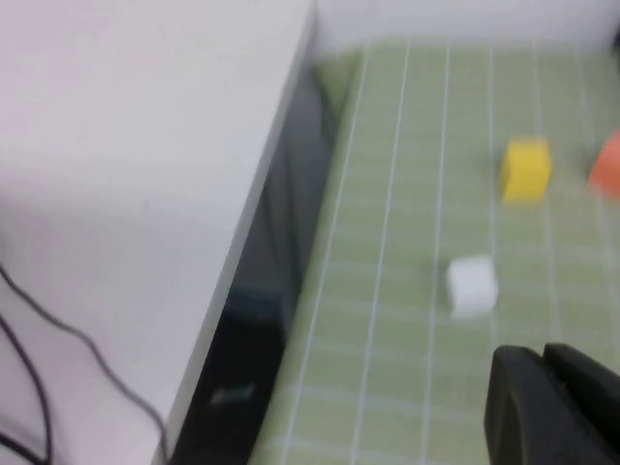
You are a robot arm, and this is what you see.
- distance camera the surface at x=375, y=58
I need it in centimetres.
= 77
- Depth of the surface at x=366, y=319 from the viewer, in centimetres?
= 51
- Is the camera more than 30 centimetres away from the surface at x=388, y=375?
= yes
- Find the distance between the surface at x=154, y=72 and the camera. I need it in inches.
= 28
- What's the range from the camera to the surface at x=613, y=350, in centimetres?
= 47
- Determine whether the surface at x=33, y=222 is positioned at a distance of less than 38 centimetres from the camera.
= no
